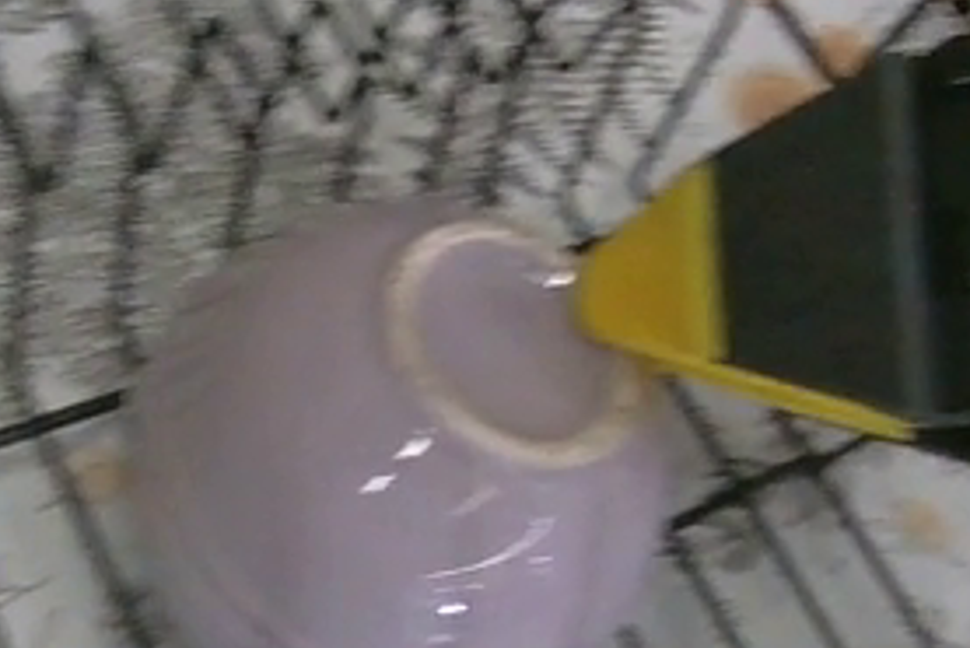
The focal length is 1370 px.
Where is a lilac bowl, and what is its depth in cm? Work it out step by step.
Location: (400, 485)
Opposite edges: (173, 623), (591, 340)
Size in the image = sqrt((591 - 173)**2 + (623 - 340)**2) = 505 px
True size ~ 9.6 cm
Distance from the camera = focal length * true size / size in the image = 1370 * 9.6 / 505 = 26.0 cm
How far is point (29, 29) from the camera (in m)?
0.358
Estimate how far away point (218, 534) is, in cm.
25.1
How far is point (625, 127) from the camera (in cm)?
41.5
